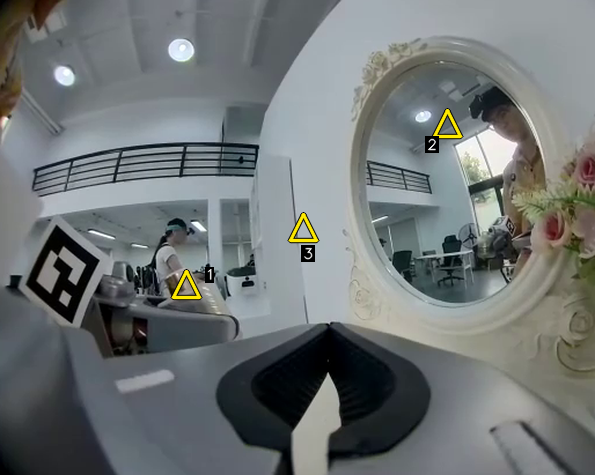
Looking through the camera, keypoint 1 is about 6.6 in away.
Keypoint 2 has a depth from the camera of 9.3 in.
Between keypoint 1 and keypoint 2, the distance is 19.9 in.
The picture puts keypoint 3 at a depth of 42.1 in.
